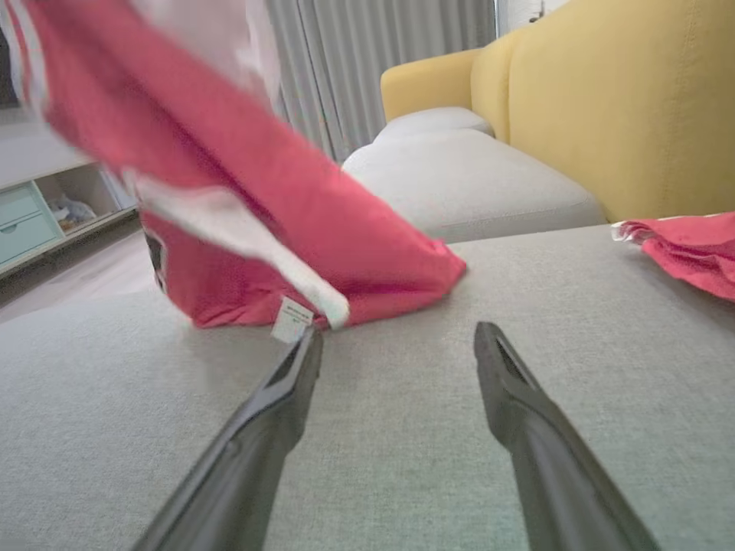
Quick one: the spot at x=419, y=370 or the spot at x=679, y=523, which is farther out from the camera? the spot at x=419, y=370
How far does the camera sit from the spot at x=229, y=505? Measure in cm. approx. 6.1 centimeters
Please estimate how far the spot at x=128, y=275 lies from the spot at x=367, y=487. Measure in cm. approx. 204.3 centimeters
